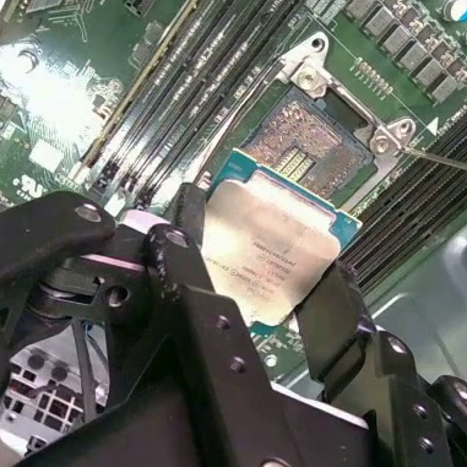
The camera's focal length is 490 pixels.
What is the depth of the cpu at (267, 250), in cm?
15.2
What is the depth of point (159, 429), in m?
0.069
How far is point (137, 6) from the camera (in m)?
0.195
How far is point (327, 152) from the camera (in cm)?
22.7
